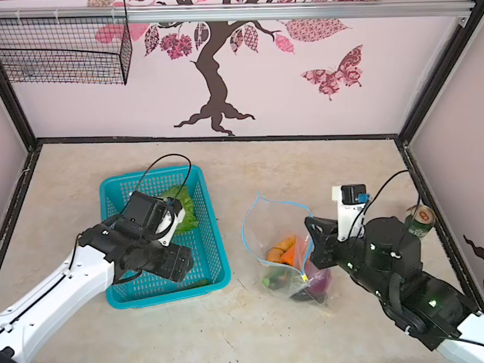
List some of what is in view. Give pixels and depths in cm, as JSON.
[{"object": "black wire basket", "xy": [32, 40], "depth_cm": 96.5}, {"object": "green drink can", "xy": [421, 219], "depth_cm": 92.1}]
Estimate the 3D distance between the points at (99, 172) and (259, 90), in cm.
53.3
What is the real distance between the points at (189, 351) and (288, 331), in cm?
22.2
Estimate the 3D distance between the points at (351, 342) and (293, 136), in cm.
64.2
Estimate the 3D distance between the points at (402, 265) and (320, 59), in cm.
70.7
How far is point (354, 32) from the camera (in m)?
1.018
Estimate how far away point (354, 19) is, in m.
0.984
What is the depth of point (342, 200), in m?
0.644
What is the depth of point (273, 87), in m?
1.158
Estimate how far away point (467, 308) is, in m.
0.516
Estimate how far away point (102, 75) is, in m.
0.888
